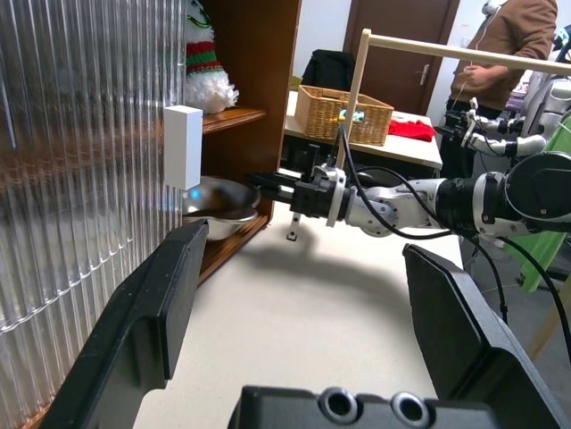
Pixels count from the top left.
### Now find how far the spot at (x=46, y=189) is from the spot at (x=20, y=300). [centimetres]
approximately 5.8cm

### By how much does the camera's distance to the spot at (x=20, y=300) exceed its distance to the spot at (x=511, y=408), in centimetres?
approximately 11.0cm

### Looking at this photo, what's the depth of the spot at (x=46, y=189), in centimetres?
approximately 17.3cm

